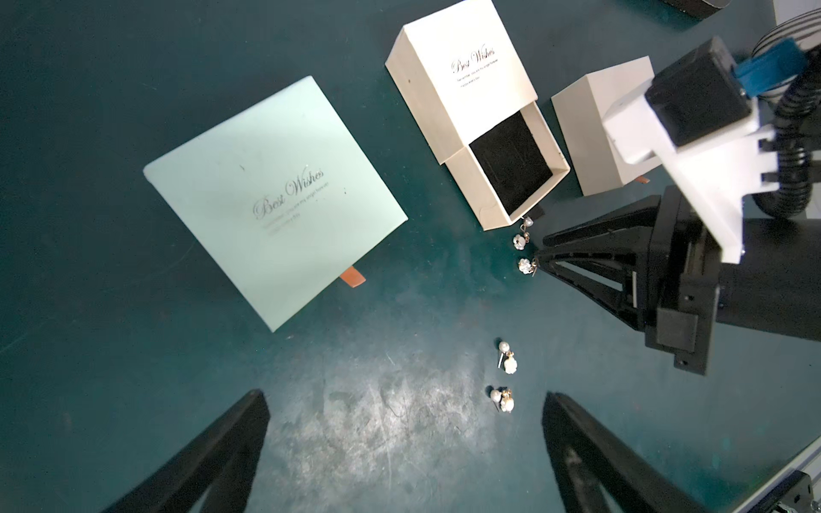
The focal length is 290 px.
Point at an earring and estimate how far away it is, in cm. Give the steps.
Pixel: (523, 237)
Edges: (516, 248), (531, 219)
Span in the image = sqrt((531 - 516)**2 + (248 - 219)**2) = 33 px
Real span ~ 2.8 cm
Distance from the camera = focal length * real span / span in the image = 290 * 2.8 / 33 = 24.6 cm
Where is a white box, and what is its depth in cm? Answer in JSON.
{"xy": [454, 65], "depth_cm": 18.6}
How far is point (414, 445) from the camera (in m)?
0.20
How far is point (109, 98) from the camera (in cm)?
14.9
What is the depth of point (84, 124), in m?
0.14
